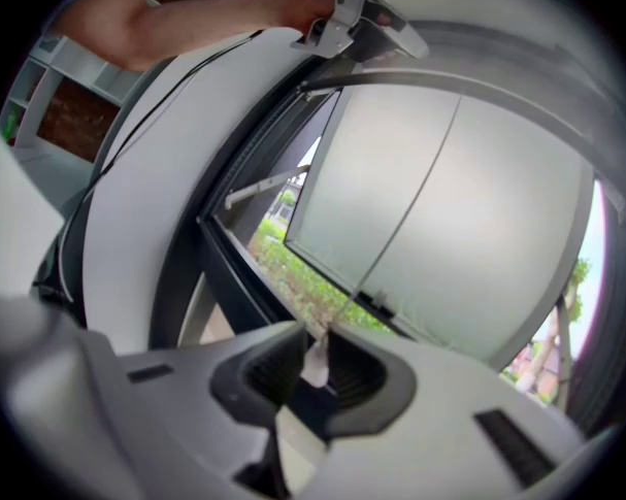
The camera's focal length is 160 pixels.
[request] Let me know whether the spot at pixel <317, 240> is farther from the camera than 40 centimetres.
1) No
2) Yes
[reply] 2
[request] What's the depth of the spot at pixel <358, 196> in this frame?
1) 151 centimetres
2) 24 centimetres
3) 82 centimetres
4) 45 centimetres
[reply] 4
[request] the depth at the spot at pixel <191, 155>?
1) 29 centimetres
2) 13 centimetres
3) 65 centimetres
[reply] 1
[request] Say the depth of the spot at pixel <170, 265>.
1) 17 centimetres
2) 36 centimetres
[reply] 2
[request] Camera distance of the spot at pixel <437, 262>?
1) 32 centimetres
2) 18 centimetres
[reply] 1
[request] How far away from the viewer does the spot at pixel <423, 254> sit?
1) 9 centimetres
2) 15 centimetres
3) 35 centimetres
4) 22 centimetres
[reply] 3
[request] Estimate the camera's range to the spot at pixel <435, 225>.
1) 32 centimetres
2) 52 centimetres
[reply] 1
